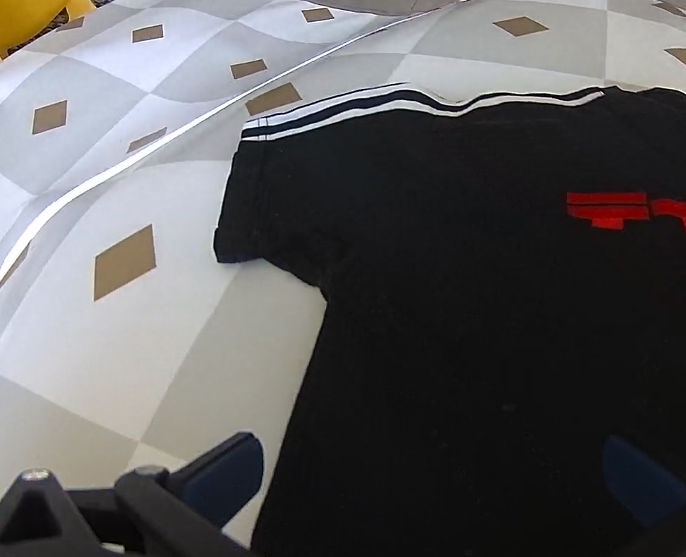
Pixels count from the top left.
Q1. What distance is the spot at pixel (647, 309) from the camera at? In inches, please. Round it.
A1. 7

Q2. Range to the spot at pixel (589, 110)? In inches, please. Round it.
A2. 12

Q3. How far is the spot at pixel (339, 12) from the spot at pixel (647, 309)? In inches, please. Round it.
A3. 28

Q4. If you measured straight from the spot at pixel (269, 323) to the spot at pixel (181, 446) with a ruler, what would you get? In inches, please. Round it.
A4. 3

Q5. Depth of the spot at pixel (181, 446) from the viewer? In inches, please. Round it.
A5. 8

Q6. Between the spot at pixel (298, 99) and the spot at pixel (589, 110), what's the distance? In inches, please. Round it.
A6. 9

